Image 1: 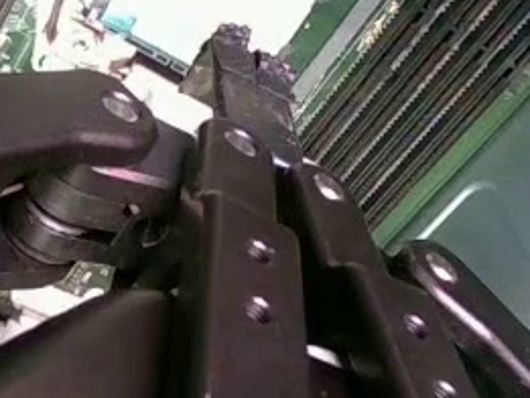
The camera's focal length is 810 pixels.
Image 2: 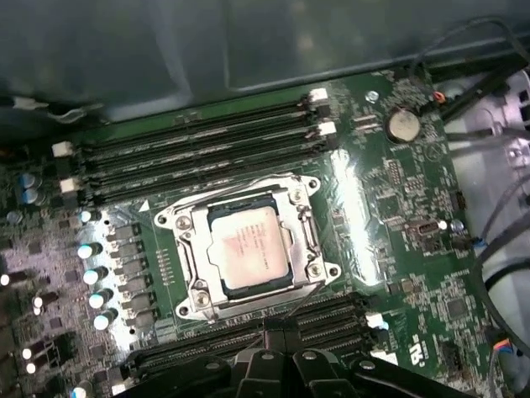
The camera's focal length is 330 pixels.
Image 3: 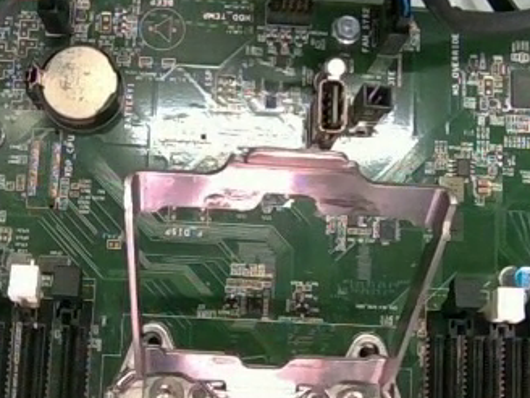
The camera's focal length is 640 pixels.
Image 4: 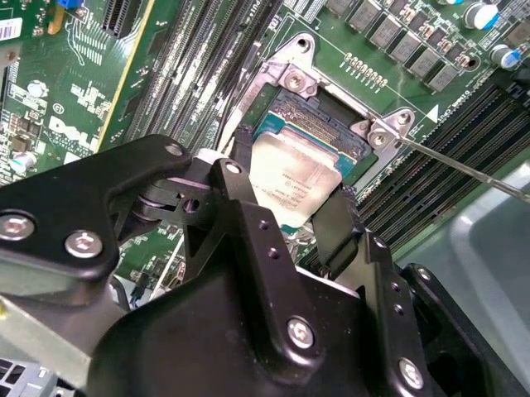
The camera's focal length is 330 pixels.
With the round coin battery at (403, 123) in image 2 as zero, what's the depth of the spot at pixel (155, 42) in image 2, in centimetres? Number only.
-8.0

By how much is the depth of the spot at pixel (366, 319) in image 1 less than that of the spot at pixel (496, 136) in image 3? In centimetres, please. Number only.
8.6

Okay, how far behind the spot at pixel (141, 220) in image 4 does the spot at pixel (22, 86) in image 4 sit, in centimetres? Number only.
5.4

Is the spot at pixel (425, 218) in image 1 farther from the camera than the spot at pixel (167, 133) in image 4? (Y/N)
Y

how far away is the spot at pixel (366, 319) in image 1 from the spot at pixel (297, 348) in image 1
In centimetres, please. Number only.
1.7

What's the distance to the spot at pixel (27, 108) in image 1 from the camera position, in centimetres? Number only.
9.9

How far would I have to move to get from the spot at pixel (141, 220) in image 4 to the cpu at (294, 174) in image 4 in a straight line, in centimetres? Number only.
7.1

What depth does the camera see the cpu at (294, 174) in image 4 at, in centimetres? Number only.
14.6

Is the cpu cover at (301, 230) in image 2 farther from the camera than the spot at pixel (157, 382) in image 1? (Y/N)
Y

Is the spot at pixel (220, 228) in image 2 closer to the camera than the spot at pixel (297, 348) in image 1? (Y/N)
N

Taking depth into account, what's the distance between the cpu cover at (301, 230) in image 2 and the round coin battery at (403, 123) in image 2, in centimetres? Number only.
9.5

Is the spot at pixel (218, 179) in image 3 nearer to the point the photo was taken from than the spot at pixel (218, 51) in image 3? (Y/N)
Y

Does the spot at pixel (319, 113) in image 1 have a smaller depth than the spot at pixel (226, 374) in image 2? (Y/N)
N

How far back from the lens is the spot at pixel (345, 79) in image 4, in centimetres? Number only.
14.0

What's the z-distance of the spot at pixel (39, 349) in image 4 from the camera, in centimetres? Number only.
5.7

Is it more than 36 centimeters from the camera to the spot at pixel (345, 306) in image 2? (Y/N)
N

